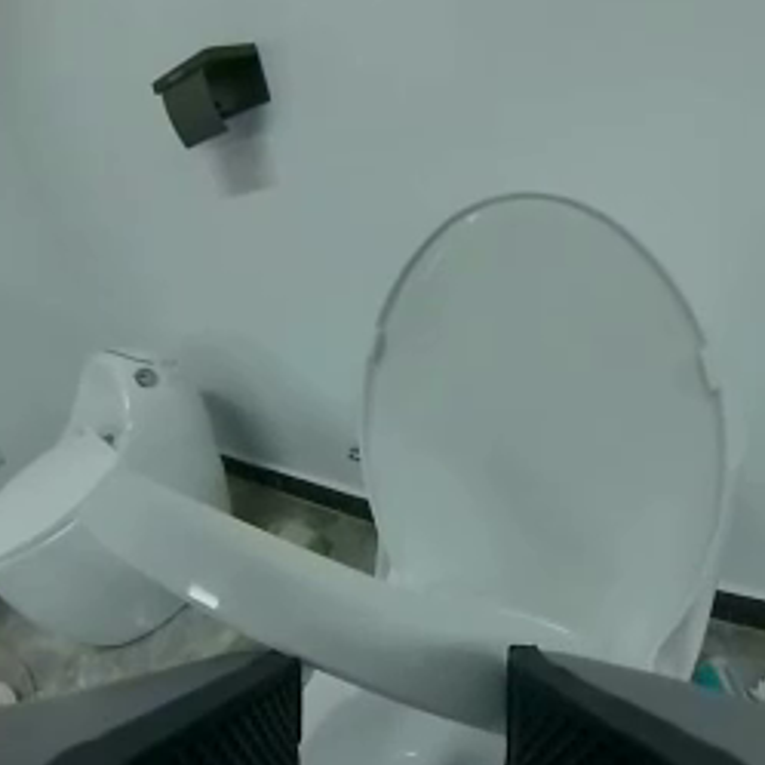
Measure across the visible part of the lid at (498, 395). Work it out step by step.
Physical span ~ 32.0 cm
Edges: (371, 349), (727, 478)
Span in pixels = sqrt((727 - 371)**2 + (478 - 349)**2) = 379 px
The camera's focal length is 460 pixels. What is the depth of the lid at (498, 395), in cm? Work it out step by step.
Depth = focal length * physical span / span in pixels = 460 * 32.0 / 379 = 38.8 cm
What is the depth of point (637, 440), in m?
0.332
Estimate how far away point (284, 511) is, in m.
1.313
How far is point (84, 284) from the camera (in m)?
1.354
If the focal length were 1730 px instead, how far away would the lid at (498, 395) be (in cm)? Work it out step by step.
Depth = focal length * physical span / span in pixels = 1730 * 32.0 / 379 = 146.1 cm
